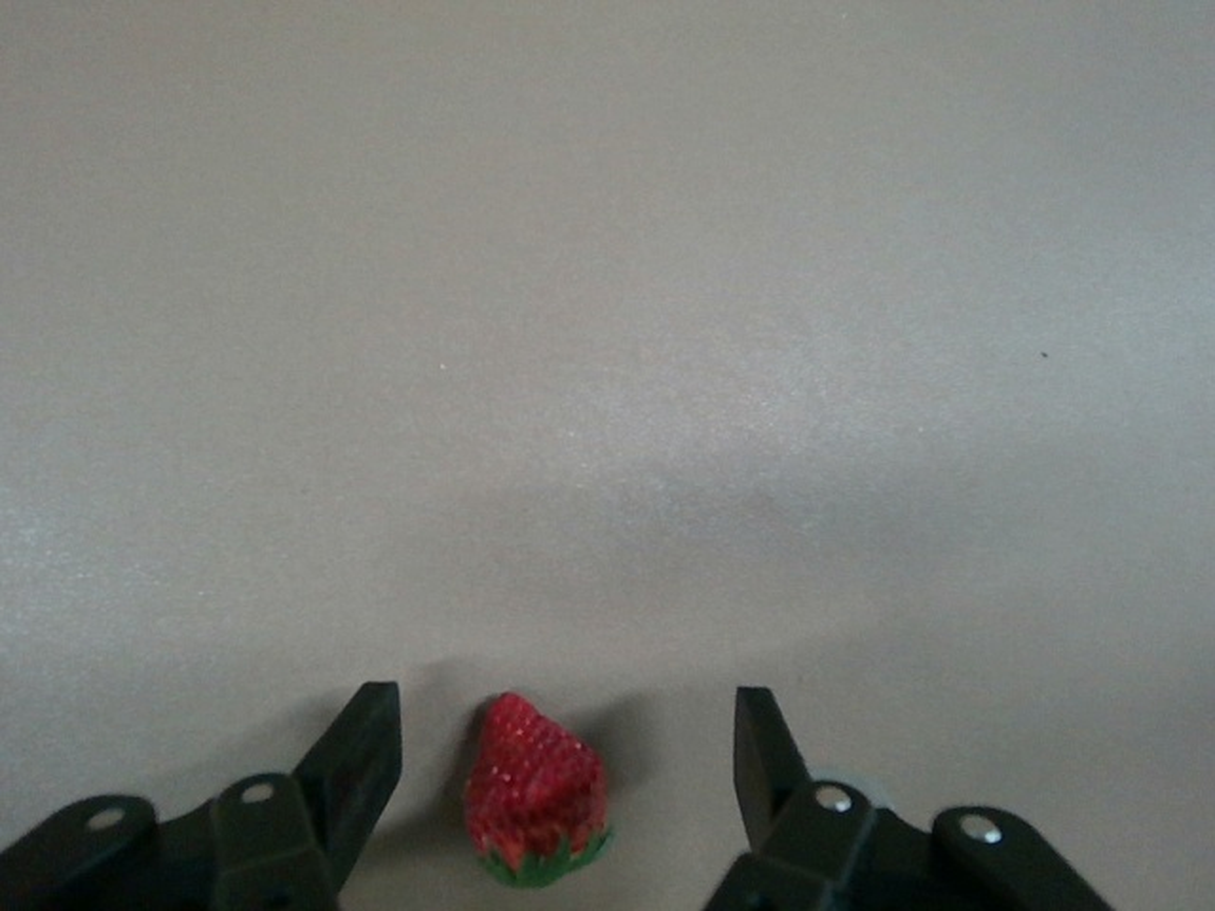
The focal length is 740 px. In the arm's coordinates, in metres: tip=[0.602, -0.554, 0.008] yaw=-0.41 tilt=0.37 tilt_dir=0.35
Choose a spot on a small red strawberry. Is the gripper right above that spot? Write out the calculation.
Small red strawberry: at (536, 794)
Where the gripper would land: (567, 741)
Offset right in the picture ≈ -0.009 m
Offset up in the picture ≈ -0.007 m
Picture right, in the arm's axes = (cos(yaw), sin(yaw)) = (cos(-0.41), sin(-0.41)) = (0.917, -0.399)
Picture up, in the arm's axes = (-sin(yaw), cos(yaw)) = (0.399, 0.917)
Move = offset right * picture right + offset up * picture up = -0.009 * (0.917, -0.399) + (-0.007) * (0.399, 0.917) = (-0.011, -0.003) m
Goal = tip + move = (0.602, -0.554) + (-0.011, -0.003) = (0.591, -0.557) m
Distance to move = sqrt((-0.011)^2 + (-0.003)^2) = 0.011 m
Lined up (within 0.02 m)? 0.011 < 0.02, so yes
